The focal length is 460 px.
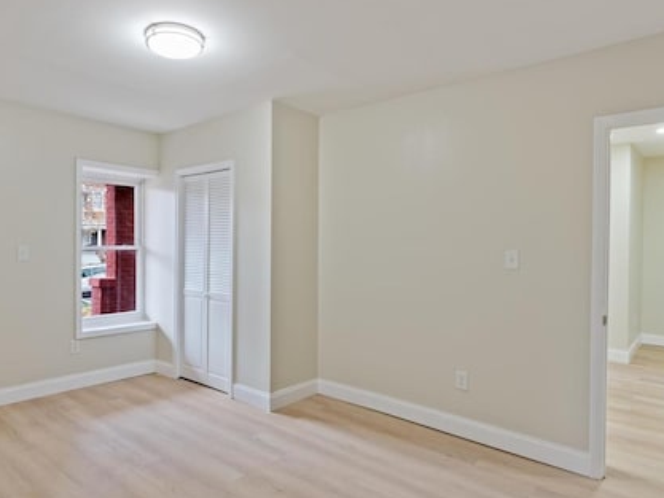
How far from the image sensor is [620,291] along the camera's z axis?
5.81 metres

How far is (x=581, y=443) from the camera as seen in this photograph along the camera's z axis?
2.98 meters

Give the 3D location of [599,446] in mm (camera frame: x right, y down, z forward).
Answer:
(1539, 1153, 2917)

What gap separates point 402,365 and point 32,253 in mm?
3286

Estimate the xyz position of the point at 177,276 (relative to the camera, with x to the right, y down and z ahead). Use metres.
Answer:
(-1.59, 0.27, 4.51)

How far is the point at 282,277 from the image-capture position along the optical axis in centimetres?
390

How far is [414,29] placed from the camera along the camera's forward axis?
2.61 metres

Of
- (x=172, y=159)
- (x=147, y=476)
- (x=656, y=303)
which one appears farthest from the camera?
(x=656, y=303)

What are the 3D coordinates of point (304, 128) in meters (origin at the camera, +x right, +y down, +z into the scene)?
(-0.26, -1.09, 4.09)

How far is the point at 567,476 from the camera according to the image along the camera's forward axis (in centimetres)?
292

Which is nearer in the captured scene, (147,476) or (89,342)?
(147,476)

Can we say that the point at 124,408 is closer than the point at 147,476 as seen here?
No

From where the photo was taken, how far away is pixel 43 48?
2.59m

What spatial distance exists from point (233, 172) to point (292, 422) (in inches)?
84.9

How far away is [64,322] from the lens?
12.9 ft

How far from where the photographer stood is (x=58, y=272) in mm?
3888

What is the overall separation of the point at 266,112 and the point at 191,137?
1051 millimetres

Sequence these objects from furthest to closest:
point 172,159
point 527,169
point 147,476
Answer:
1. point 172,159
2. point 527,169
3. point 147,476

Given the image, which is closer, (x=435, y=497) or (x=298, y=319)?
(x=435, y=497)

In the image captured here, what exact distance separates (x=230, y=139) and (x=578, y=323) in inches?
118

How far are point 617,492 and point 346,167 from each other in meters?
2.83

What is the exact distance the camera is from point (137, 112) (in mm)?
3910

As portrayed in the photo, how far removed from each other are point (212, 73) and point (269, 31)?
76 centimetres
